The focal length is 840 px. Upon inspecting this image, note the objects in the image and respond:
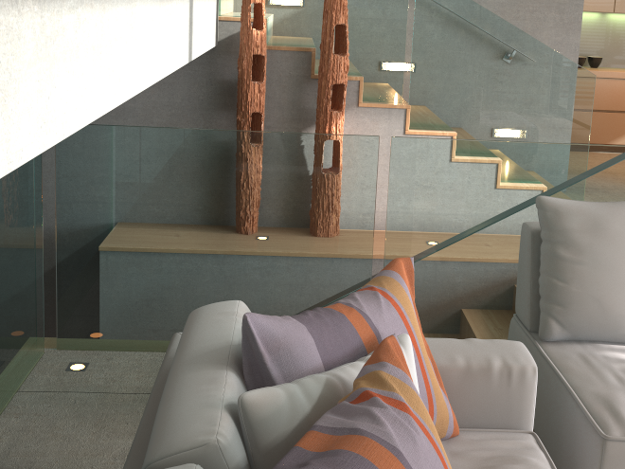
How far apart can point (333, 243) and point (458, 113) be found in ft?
7.66

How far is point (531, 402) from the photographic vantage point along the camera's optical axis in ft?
7.69

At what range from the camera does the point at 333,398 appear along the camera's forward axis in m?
1.73

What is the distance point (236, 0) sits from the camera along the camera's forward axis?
17.5ft

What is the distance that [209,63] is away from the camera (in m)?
5.37

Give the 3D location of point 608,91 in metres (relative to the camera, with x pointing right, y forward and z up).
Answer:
(3.24, 8.91, 1.55)

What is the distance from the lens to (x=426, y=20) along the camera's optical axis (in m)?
5.40

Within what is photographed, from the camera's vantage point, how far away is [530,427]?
2.37 m

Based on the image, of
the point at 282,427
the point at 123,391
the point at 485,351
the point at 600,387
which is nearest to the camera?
the point at 282,427

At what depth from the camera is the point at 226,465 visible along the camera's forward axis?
5.05ft

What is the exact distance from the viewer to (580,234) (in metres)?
2.88

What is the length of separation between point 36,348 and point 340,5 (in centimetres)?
276

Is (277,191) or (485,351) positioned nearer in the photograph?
(485,351)

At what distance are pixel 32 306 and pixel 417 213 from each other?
5.29 ft

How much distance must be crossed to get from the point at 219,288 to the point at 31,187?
87cm

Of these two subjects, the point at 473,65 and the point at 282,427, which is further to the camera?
the point at 473,65

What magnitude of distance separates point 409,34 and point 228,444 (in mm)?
5619

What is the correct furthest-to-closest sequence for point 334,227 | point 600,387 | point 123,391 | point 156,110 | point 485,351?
point 156,110 → point 334,227 → point 123,391 → point 600,387 → point 485,351

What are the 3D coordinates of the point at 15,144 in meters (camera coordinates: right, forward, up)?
(-0.54, 1.54, 0.16)

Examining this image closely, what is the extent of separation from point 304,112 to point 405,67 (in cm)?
164

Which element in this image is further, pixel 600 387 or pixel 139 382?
pixel 139 382

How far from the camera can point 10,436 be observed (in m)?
3.02

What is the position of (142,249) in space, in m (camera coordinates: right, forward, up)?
(-0.71, 3.58, -0.06)
